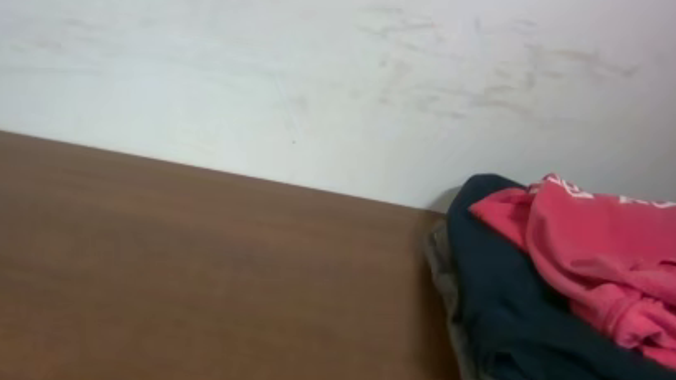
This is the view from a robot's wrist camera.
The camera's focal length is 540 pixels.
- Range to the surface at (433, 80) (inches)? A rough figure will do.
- 23 inches
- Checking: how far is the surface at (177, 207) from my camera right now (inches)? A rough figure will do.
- 21 inches
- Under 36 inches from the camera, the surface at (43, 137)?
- yes
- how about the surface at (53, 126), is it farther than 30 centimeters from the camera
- yes
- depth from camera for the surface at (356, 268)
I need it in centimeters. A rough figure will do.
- 49 centimeters
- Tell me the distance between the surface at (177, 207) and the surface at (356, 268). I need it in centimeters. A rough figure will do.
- 19 centimeters
